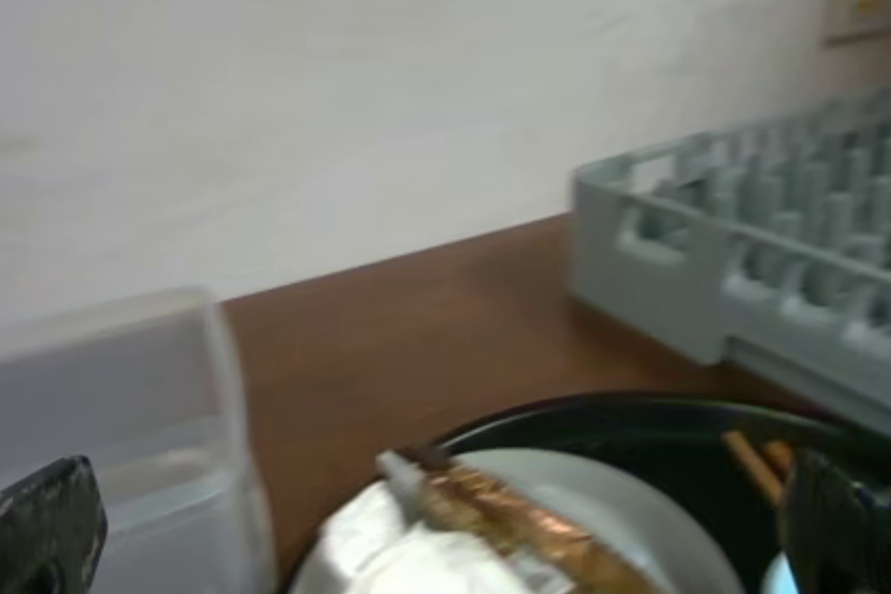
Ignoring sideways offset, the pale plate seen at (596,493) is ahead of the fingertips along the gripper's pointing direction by 0.19 m.
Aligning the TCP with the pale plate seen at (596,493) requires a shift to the right.
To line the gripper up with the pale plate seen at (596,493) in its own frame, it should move 0.08 m right and 0.19 m down.
